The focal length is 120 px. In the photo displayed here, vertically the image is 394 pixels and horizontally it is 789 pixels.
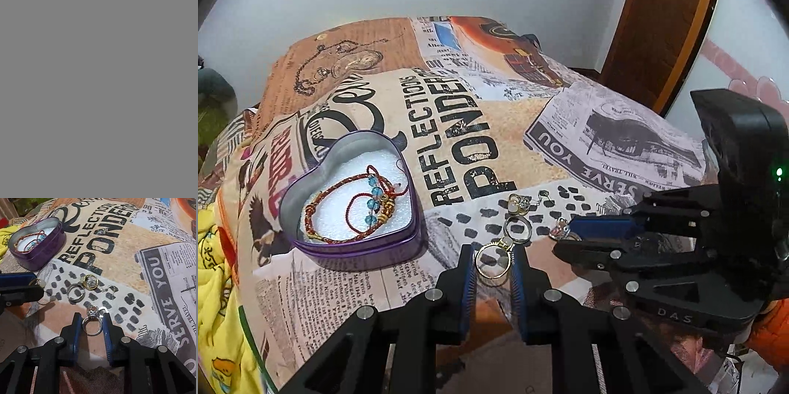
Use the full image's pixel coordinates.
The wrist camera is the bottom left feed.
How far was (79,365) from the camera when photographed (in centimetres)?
10.2

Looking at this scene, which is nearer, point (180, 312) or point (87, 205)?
point (180, 312)

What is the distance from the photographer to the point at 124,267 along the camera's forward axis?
152 millimetres

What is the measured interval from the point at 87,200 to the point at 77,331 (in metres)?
0.330

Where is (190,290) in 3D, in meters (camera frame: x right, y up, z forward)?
(0.125, 0.004, 0.130)

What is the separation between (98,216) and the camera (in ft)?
0.619

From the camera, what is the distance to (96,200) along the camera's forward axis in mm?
270

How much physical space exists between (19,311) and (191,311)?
209 mm

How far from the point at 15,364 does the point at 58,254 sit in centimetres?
16.0

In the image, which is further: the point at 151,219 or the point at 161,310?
the point at 151,219

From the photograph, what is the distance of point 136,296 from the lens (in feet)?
0.453

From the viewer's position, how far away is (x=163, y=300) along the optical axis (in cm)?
13.4

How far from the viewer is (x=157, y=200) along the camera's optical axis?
348 millimetres

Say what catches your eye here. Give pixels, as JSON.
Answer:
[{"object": "silver stone ring", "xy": [92, 324]}]

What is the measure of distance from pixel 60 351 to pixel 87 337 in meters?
0.048

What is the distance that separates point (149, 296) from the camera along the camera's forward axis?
0.451 feet

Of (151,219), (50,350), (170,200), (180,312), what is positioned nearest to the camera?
(50,350)

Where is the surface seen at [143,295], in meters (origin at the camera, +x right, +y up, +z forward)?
(0.054, 0.000, 0.138)
